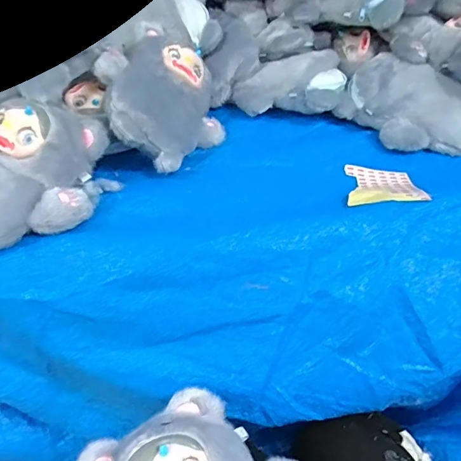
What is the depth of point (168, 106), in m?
0.456
